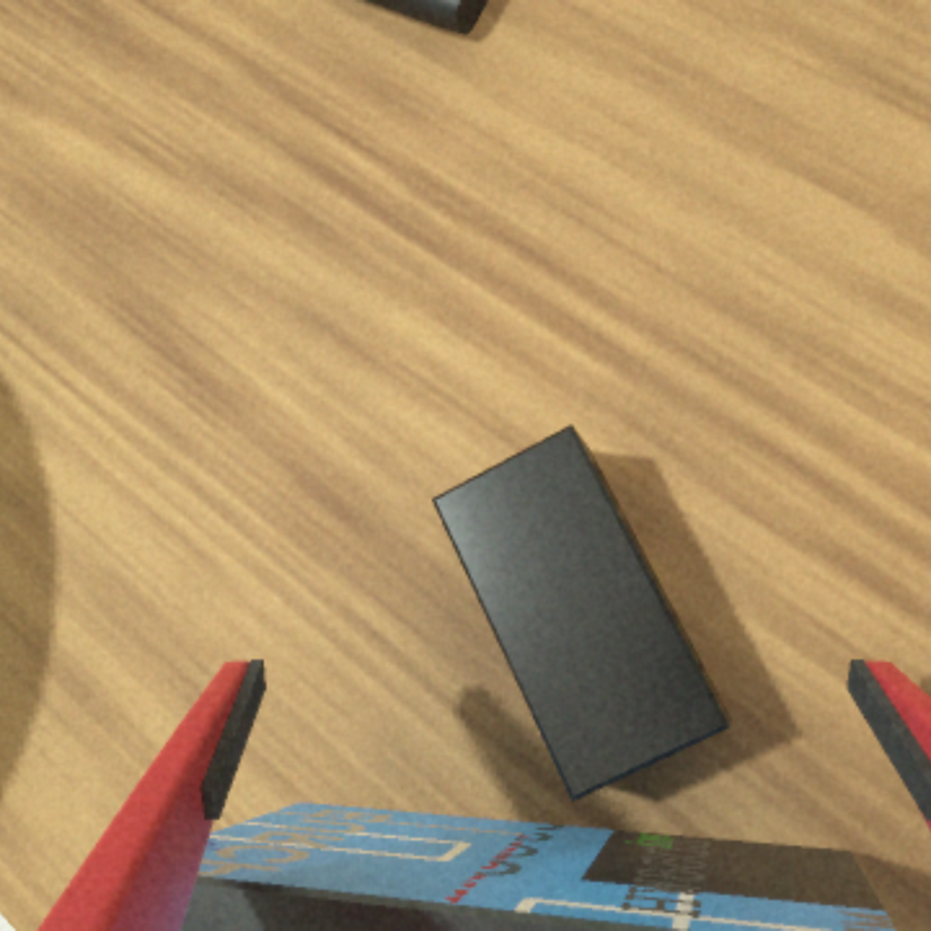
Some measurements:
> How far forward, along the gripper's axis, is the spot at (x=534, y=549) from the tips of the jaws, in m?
0.019m.
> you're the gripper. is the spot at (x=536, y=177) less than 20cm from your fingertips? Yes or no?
Yes.
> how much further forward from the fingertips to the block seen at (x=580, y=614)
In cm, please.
1.3cm.
